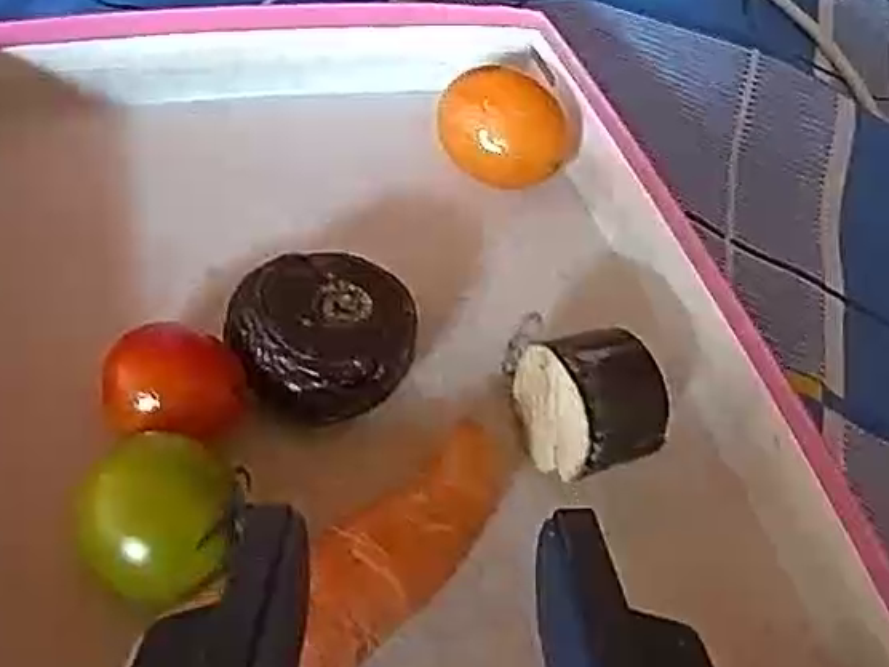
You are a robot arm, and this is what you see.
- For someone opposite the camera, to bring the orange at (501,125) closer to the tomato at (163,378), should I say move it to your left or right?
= right
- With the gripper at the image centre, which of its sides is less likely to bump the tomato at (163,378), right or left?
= right
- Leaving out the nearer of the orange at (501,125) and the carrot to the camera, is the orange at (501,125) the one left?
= yes
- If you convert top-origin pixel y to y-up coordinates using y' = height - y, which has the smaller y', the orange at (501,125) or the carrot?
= the carrot
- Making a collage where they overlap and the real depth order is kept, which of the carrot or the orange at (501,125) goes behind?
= the orange
